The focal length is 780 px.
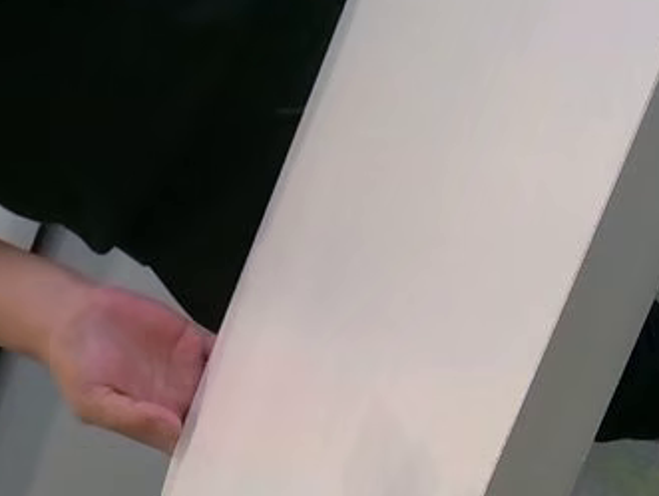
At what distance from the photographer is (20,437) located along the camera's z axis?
4.251 feet

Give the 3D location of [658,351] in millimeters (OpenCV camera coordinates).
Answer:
(297, 95, 713)

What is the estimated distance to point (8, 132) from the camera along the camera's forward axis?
0.53 meters

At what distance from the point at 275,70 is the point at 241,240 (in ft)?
0.40

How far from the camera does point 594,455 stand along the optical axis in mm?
1259

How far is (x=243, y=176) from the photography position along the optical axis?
56.6 centimetres

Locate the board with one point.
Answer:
(464,242)

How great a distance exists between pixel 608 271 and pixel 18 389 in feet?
4.31

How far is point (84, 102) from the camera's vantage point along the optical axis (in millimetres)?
519

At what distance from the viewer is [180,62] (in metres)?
0.52

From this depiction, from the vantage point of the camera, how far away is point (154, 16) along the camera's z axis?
0.51 m

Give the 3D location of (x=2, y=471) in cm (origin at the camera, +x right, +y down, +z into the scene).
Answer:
(-56.5, 38.4, 129.3)

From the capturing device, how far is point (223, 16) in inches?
20.58
